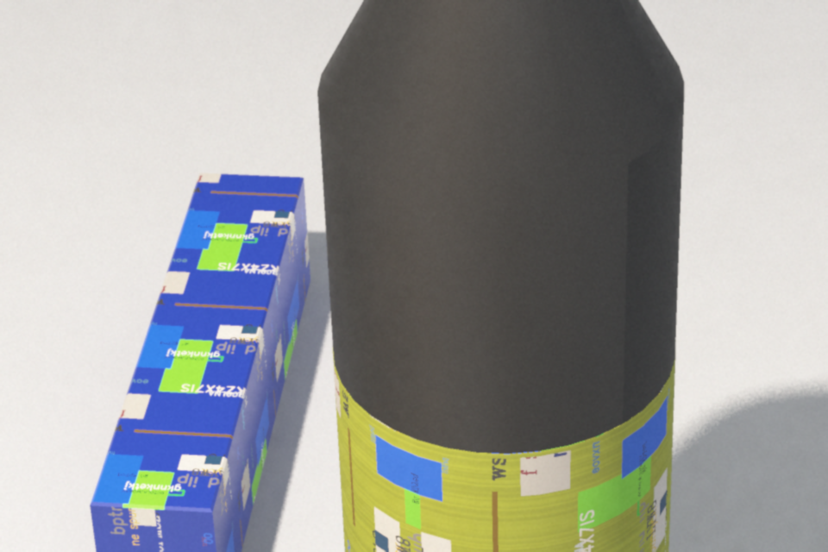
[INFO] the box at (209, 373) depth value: 85.5cm
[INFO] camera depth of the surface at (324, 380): 92.6cm
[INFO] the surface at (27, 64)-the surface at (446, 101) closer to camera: The surface at (446, 101)
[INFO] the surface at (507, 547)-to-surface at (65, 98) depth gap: 41.3cm
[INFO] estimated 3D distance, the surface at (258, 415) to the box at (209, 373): 2.8cm
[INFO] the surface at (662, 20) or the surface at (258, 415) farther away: The surface at (662, 20)
